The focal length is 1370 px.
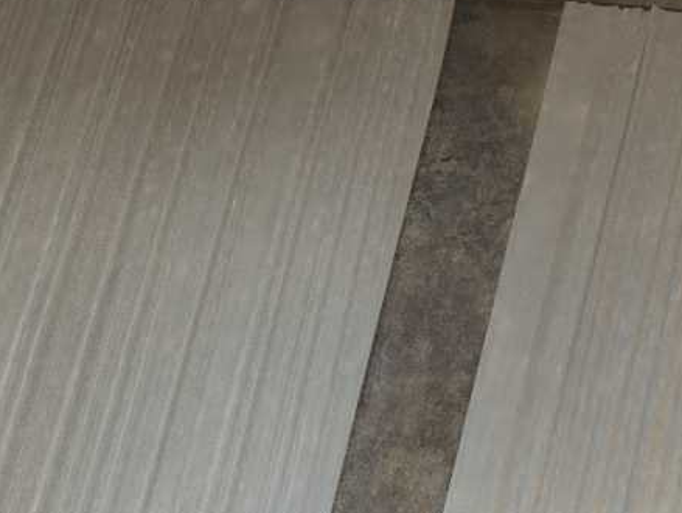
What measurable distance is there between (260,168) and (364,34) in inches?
61.5

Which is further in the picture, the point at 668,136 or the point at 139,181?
the point at 139,181

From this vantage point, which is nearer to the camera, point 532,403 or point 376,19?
point 532,403

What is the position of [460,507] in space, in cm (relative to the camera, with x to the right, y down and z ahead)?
(94, 195, 1067)

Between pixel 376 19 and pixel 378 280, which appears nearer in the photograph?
pixel 378 280

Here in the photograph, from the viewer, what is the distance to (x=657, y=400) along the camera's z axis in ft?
34.9

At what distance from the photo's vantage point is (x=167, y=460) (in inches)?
454

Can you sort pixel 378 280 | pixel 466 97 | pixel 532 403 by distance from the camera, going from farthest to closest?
1. pixel 466 97
2. pixel 378 280
3. pixel 532 403

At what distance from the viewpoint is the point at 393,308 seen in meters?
11.8

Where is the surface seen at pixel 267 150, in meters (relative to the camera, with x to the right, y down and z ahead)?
(-0.64, -0.91, 12.65)

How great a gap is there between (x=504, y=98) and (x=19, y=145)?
4480 mm

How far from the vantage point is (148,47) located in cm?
1348

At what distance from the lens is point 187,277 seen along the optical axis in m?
12.3

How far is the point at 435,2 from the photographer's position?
12.9 metres

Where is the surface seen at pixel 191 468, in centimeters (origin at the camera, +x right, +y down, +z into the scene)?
(-125, 175, 1139)

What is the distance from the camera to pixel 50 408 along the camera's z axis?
11981 millimetres

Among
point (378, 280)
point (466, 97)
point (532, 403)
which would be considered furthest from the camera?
point (466, 97)

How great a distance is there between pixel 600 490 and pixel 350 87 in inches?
174

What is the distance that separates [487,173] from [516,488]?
115 inches

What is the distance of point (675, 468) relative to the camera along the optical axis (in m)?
10.4

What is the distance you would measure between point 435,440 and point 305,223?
91.5 inches

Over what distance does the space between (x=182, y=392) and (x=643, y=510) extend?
4.05 metres

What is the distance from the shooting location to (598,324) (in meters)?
11.1
